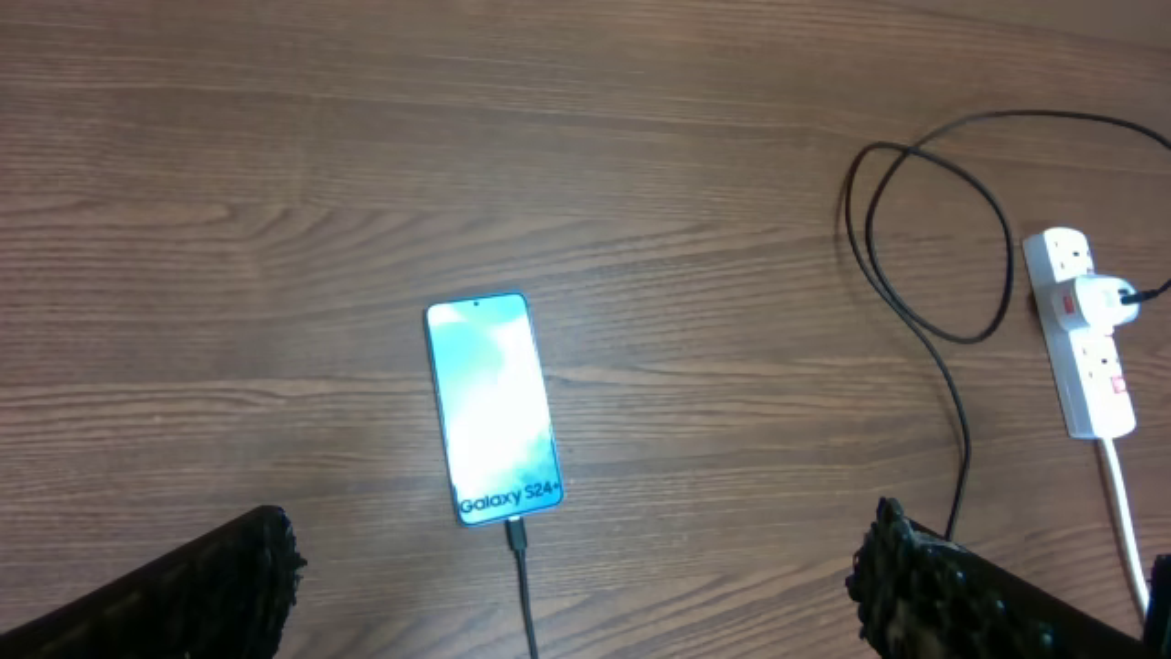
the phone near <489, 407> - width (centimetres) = 7.6
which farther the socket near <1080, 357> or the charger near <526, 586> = socket
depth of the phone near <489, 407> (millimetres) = 422
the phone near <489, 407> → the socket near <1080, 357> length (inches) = 22.0
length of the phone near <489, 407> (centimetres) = 15.5
